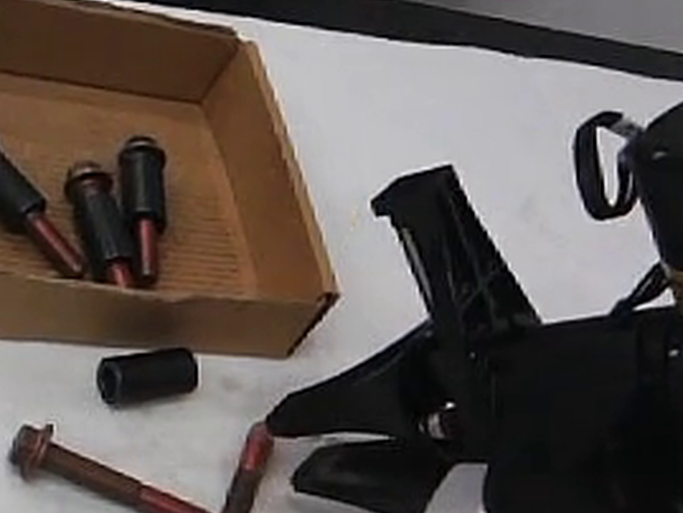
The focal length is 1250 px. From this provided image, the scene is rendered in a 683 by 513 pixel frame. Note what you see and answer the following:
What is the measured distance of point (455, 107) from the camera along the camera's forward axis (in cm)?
67.3

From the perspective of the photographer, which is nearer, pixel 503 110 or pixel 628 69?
pixel 503 110

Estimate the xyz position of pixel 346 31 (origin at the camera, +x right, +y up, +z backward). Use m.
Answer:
(0.002, 0.118, -0.677)

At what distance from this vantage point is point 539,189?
657 mm

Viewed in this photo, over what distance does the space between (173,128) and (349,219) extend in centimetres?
8.9

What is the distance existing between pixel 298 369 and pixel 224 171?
106mm

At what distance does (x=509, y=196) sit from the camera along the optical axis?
640mm

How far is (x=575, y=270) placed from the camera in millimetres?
622

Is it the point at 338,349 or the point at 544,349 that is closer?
the point at 544,349

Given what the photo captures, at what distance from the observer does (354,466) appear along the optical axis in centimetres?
42.1

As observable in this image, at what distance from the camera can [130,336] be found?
1.486 feet

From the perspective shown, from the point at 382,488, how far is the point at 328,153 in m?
0.228

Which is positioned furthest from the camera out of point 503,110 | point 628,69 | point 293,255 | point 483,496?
point 628,69

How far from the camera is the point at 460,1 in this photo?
151.5 centimetres

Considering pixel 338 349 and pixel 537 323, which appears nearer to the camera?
pixel 537 323

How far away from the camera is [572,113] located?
2.364ft

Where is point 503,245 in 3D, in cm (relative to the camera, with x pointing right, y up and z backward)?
(7.6, 0.5, -61.0)

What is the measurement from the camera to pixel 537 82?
2.384 feet

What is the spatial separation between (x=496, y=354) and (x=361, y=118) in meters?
0.286

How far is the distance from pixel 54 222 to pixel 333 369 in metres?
0.126

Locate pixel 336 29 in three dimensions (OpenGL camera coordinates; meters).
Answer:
(-0.004, 0.119, -0.675)

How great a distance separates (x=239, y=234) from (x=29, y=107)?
104 millimetres

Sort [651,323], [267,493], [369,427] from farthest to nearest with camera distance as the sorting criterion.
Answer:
1. [267,493]
2. [369,427]
3. [651,323]
